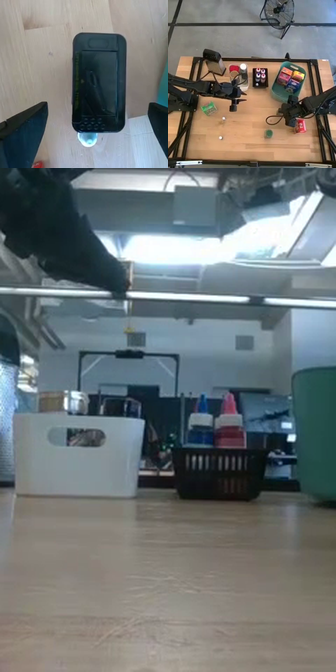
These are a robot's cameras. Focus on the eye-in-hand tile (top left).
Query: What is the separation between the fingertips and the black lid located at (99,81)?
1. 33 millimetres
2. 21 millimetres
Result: 1
